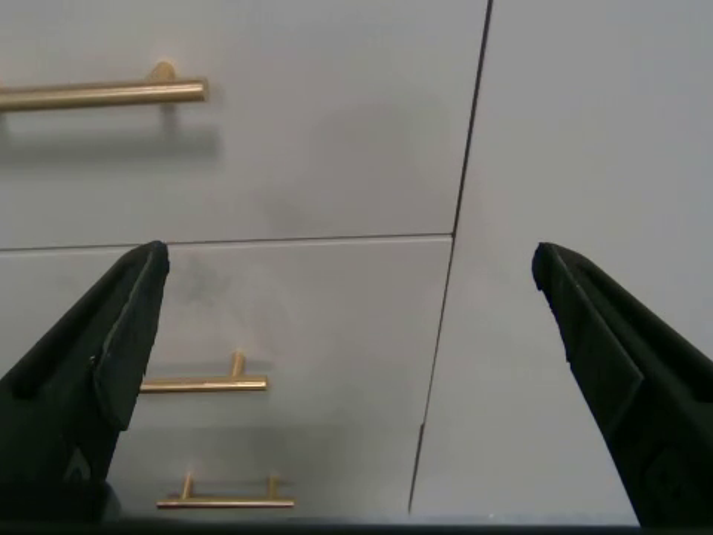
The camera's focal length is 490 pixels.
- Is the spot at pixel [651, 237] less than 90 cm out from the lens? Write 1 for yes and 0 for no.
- 1
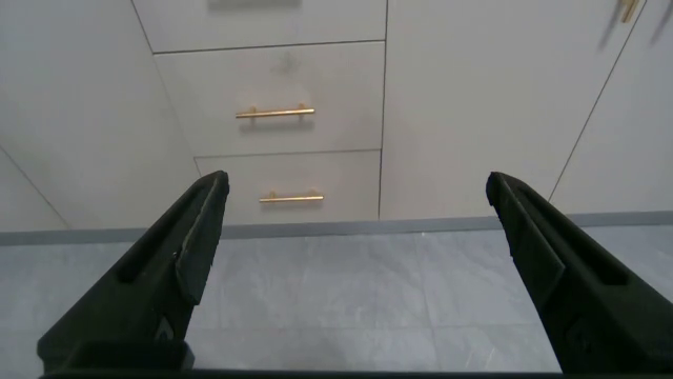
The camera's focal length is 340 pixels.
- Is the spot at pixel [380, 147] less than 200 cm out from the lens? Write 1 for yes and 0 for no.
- 1
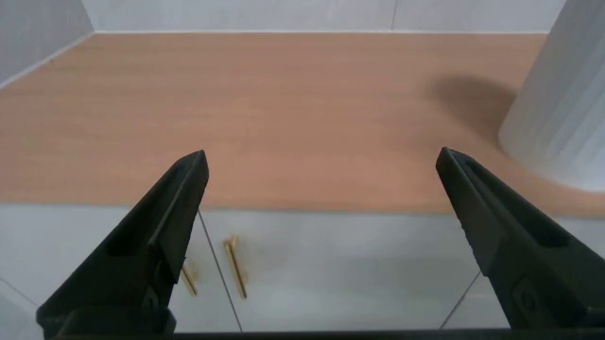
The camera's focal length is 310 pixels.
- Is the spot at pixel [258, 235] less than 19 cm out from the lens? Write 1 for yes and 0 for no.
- 0
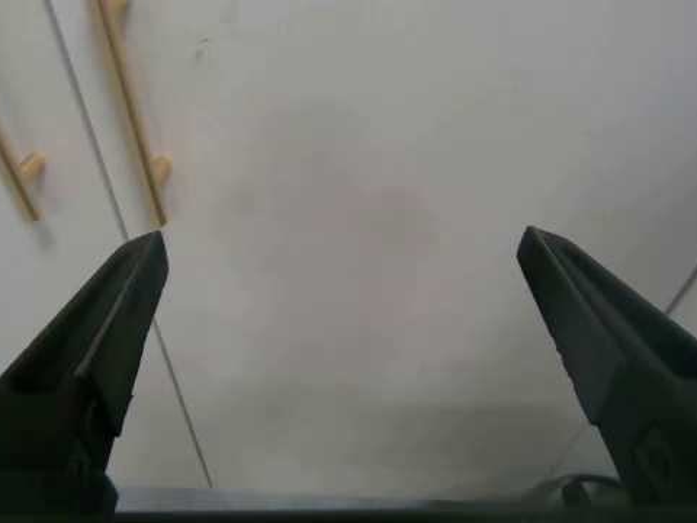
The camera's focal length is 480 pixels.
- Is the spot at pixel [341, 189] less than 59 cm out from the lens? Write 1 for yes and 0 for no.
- 1
